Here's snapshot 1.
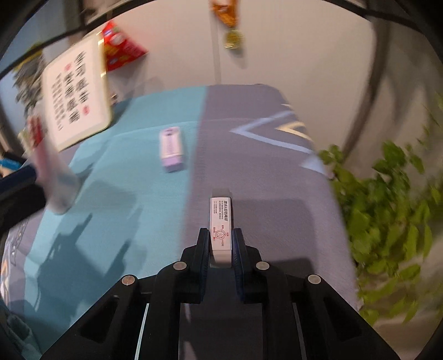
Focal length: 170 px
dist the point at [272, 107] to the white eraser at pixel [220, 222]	23cm.
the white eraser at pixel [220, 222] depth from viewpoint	13cm.
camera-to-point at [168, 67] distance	44cm.
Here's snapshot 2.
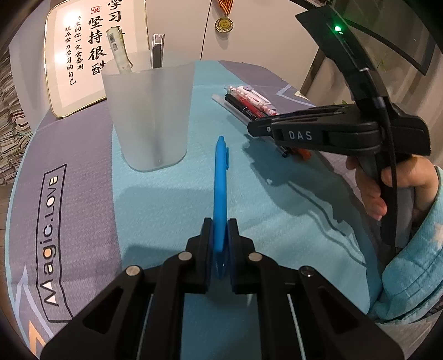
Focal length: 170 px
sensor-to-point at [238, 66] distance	38cm.
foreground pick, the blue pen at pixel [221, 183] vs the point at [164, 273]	The point at [164, 273].
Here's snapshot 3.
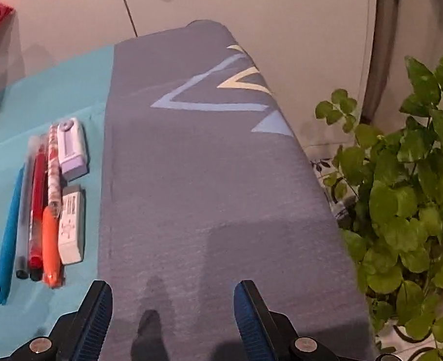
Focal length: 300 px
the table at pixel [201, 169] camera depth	22cm.
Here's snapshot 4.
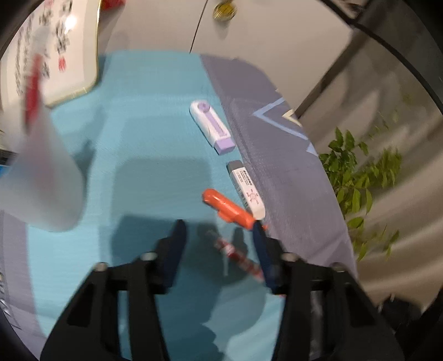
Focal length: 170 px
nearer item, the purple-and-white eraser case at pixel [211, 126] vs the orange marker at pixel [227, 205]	The orange marker.
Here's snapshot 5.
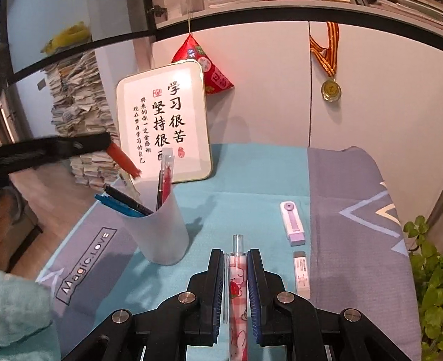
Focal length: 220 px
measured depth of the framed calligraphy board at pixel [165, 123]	41cm.
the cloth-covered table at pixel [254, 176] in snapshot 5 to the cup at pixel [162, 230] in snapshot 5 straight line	22cm.
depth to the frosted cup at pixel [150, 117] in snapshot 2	10cm.
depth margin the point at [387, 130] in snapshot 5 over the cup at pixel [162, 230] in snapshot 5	25cm.
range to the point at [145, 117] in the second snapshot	10cm.
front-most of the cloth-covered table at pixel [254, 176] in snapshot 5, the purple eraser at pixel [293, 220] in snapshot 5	The purple eraser.
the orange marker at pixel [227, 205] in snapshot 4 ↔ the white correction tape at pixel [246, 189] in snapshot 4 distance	3cm.
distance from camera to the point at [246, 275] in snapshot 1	7cm.
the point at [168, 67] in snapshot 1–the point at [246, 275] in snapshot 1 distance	61cm.
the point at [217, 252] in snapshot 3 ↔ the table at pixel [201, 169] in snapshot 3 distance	7cm.
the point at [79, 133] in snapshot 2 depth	16cm.
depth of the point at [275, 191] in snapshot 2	16cm.
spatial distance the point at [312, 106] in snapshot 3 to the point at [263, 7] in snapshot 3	28cm.
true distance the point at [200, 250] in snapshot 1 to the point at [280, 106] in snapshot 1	28cm.
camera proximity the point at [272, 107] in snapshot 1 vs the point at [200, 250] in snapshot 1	The point at [200, 250] in snapshot 1.
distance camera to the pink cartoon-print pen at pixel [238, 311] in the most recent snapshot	9cm.
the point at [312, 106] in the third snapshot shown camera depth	73cm.
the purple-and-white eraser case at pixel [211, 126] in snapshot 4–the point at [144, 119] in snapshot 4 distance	8cm.
